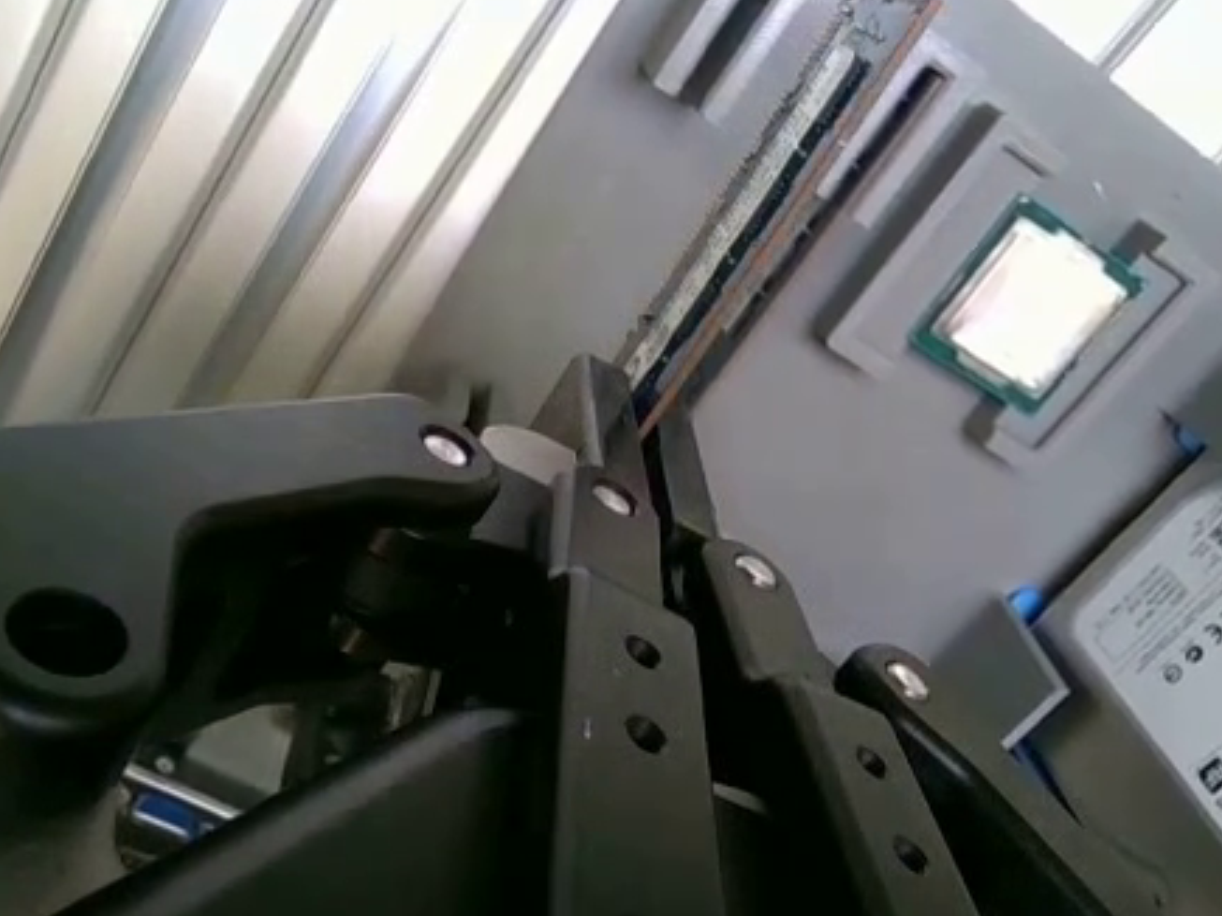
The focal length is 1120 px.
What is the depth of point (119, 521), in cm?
7.7
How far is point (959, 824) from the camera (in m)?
0.103
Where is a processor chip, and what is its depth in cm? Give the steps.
Location: (1035, 296)
Endpoints: (975, 380), (1080, 240)
Apparent size = √((1080 - 975)² + (380 - 240)²) = 175 px
Physical size ≈ 3.5 cm
Distance from the camera = focal length · physical size / apparent size = 1120 · 3.5 / 175 = 22.4 cm
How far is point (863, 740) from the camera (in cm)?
9.6
